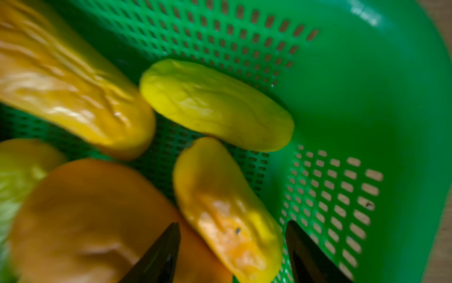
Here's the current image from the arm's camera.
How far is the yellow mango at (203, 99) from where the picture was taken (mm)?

123

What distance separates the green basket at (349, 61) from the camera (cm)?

7.8

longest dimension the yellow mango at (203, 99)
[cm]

13.2

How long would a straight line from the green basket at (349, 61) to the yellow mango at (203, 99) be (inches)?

3.6

